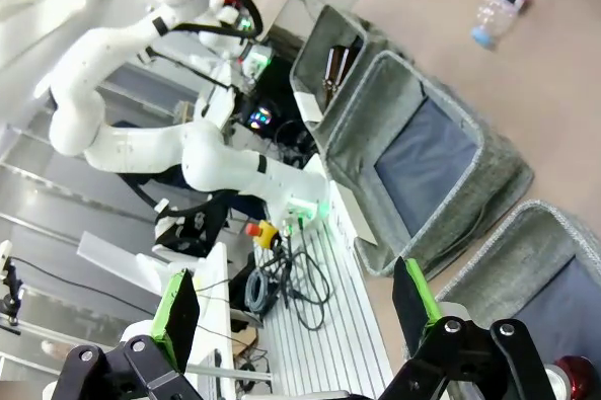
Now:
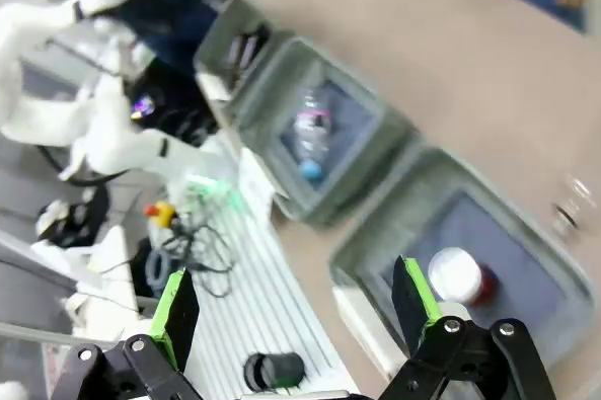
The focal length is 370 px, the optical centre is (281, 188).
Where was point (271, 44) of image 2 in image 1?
[360, 58]
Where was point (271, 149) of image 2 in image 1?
[364, 179]
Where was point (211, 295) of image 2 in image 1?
[304, 326]
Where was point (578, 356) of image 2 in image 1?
out of view
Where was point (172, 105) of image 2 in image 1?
[289, 116]
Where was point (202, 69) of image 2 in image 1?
[297, 86]
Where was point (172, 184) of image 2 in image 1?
[271, 206]
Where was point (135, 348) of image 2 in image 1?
on the gripper
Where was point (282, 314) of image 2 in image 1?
[370, 358]
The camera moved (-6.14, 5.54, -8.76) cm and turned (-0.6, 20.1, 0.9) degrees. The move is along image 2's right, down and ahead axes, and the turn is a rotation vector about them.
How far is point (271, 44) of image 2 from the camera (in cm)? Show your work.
Match in image 1: (360, 58)
Lens distortion: too large to triangulate
Estimated depth ≈ 70.3 cm
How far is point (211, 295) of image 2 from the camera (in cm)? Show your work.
Match in image 1: (304, 326)
Lens distortion: too large to triangulate
Estimated depth ≈ 94.9 cm
